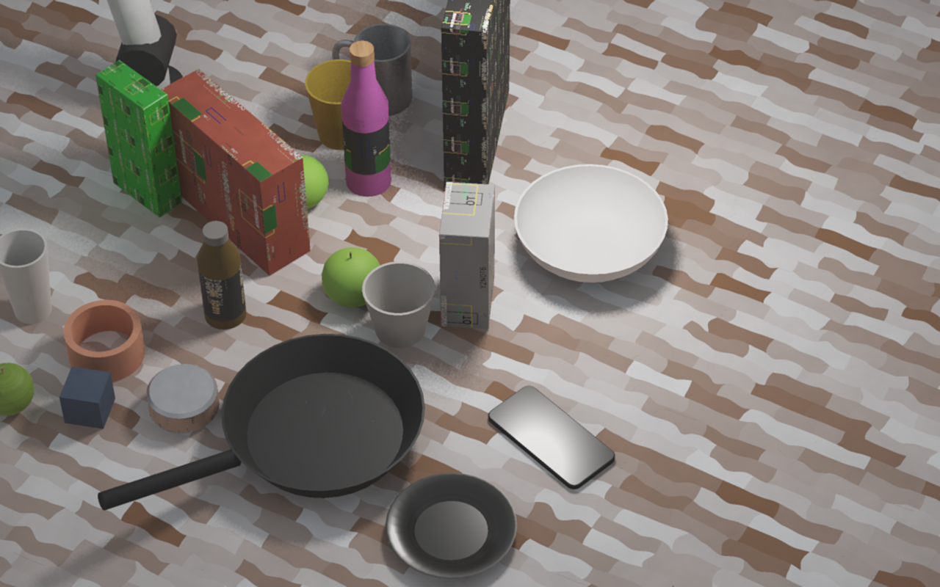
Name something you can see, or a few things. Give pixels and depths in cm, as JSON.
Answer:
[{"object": "box", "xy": [139, 138], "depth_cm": 292.3}, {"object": "plate", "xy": [451, 525], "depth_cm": 267.1}]

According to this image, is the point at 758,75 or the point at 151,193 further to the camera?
the point at 758,75

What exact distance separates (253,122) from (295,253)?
0.590 ft

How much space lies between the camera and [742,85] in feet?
10.428

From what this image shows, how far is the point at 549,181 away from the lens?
2990 mm

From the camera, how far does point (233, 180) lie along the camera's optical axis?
287.7cm

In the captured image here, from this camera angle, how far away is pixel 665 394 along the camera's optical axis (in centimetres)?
280.8

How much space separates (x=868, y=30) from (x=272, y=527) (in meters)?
1.167

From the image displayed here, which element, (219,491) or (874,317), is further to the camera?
(874,317)

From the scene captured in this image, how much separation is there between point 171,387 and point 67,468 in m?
0.155

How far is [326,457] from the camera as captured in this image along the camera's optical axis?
8.988 ft

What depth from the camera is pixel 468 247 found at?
2.774 metres

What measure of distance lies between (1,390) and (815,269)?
40.27 inches

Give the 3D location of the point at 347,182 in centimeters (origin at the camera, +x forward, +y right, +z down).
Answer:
(304.0, -16.0, -14.6)

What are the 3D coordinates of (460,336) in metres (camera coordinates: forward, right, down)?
(2.872, -0.012, 0.053)

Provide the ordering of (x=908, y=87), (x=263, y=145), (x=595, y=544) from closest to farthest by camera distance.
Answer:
(x=595, y=544) < (x=263, y=145) < (x=908, y=87)

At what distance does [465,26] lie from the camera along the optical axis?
283.3 centimetres

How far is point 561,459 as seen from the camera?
273.0cm
